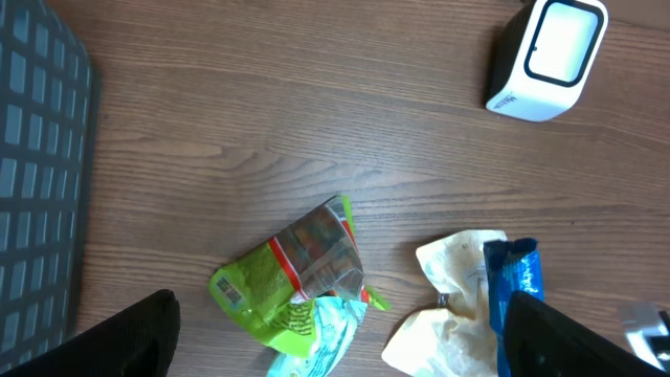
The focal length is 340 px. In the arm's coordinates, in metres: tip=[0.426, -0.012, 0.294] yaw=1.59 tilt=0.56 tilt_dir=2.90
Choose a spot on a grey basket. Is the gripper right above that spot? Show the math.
Grey basket: pixel (49, 89)
Spot straight below the gripper: (294, 242)
Error right in the image ≈ -0.204 m
Error up in the image ≈ 0.128 m
Image right, in the arm's axes = (cos(yaw), sin(yaw)) = (cos(1.59), sin(1.59)) = (-0.019, 1.000)
Image up, in the arm's axes = (-sin(yaw), cos(yaw)) = (-1.000, -0.019)
Move = error right × image right + error up × image up = -0.204 × (-0.019, 1.000) + 0.128 × (-1.000, -0.019) = (-0.124, -0.206) m
New position = tip + move = (0.426, -0.012) + (-0.124, -0.206) = (0.302, -0.218) m
Distance to move = √((-0.124)² + (-0.206)²) = 0.240 m
Lined up (within 0.02 m)? 0.240 ≥ 0.02, so no
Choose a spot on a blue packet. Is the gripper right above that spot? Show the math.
Blue packet: pixel (338, 312)
Spot straight below the gripper: (294, 242)
Error right in the image ≈ 0.045 m
Error up in the image ≈ -0.068 m
Image right, in the arm's axes = (cos(yaw), sin(yaw)) = (cos(1.59), sin(1.59)) = (-0.019, 1.000)
Image up, in the arm's axes = (-sin(yaw), cos(yaw)) = (-1.000, -0.019)
Move = error right × image right + error up × image up = 0.045 × (-0.019, 1.000) + (-0.068) × (-1.000, -0.019) = (0.067, 0.046) m
New position = tip + move = (0.426, -0.012) + (0.067, 0.046) = (0.493, 0.034) m
Distance to move = √(0.067² + 0.046²) = 0.081 m
Lined up (within 0.02 m)? 0.081 ≥ 0.02, so no
